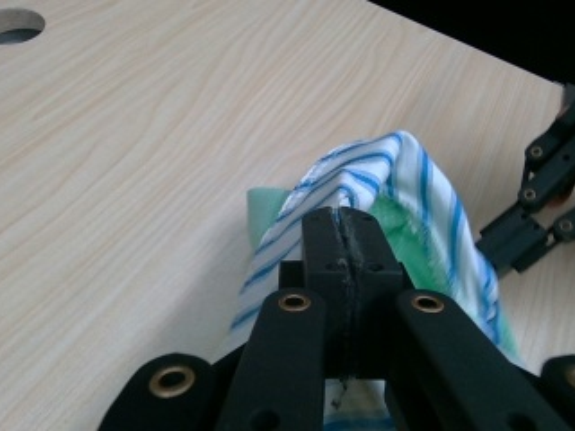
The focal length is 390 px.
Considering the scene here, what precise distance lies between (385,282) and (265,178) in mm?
188

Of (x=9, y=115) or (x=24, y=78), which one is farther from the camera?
(x=24, y=78)

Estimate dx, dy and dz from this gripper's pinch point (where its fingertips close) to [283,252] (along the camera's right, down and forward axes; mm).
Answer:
(-16, 6, 22)

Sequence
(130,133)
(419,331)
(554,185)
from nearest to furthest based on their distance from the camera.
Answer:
(419,331) → (554,185) → (130,133)

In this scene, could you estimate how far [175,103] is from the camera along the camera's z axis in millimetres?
288

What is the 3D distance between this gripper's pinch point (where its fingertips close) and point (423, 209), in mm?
56

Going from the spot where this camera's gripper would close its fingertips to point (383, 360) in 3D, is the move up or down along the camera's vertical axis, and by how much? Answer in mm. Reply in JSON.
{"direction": "down", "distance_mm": 24}

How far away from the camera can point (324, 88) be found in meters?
0.317

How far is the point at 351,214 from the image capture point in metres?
0.113

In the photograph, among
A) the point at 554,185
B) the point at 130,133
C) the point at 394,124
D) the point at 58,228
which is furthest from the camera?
the point at 394,124

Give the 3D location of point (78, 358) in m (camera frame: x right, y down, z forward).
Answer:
(-0.100, 0.068, 0.188)

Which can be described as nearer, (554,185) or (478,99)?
(554,185)

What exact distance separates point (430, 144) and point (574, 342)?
0.527ft

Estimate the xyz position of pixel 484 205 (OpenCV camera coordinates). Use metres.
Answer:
(0.139, -0.007, 0.269)

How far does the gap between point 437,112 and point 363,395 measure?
28.4 centimetres

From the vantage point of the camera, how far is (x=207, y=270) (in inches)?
8.65

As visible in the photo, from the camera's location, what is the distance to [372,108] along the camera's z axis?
0.311 m

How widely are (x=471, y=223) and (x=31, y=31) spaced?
1.228ft

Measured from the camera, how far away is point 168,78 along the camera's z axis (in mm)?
302

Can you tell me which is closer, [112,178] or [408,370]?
[408,370]

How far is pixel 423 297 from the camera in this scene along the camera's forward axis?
0.074m

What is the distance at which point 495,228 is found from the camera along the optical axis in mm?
190

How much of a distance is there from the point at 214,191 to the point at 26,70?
0.174 metres

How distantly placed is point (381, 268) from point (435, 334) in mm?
21

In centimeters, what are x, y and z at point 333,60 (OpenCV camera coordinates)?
(4.0, -13.6, 33.9)

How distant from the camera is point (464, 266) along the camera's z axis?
0.478 ft

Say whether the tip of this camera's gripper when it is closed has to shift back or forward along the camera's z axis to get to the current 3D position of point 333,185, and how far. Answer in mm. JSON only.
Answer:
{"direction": "forward", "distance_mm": 27}
